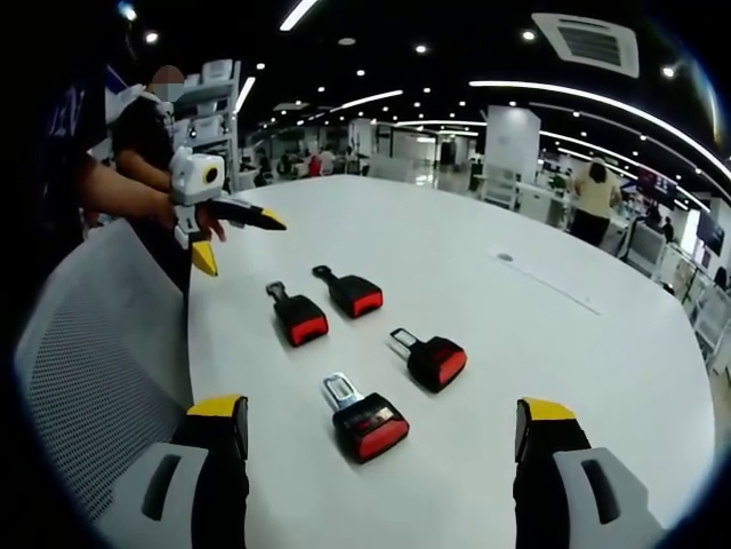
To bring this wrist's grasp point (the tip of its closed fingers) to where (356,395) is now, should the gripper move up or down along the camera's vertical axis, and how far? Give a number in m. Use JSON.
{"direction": "down", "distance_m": 0.043}

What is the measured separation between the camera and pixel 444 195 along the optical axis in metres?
1.154

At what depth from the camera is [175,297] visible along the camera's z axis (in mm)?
320

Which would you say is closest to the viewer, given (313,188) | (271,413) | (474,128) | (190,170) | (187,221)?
(271,413)

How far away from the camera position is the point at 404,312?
12.96 inches

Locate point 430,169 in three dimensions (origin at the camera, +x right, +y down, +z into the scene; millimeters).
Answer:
(1384, -2814, 5399)

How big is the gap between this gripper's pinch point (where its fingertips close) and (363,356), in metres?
0.138

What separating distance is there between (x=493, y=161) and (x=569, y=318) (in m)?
5.539

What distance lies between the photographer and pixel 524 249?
0.554m

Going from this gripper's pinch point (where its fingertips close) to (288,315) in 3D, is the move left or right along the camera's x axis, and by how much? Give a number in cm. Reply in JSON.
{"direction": "left", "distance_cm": 10.3}

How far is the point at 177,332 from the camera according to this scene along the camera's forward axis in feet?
0.917

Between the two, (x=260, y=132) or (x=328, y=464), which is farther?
(x=260, y=132)

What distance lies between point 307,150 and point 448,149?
3.618 meters

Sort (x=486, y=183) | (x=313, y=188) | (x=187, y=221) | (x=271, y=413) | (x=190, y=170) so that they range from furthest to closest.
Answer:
(x=486, y=183) > (x=313, y=188) > (x=187, y=221) > (x=190, y=170) > (x=271, y=413)

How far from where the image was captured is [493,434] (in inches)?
6.78

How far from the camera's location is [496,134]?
4.174 m

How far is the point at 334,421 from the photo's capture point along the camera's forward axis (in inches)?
6.70

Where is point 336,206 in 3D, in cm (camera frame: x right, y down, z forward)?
(-13.7, -28.5, 85.2)

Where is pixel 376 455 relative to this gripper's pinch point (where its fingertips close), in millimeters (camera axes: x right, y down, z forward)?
(-2, 76, 35)

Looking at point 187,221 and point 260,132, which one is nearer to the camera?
point 187,221

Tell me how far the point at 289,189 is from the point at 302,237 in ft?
2.805

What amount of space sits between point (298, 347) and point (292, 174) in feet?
18.740

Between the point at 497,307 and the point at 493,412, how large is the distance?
0.187 metres

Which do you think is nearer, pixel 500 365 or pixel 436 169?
pixel 500 365

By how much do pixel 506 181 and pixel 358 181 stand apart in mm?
2549

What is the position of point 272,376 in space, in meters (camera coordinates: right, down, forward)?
(-0.107, 0.098, 0.228)

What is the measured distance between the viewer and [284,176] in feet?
16.351
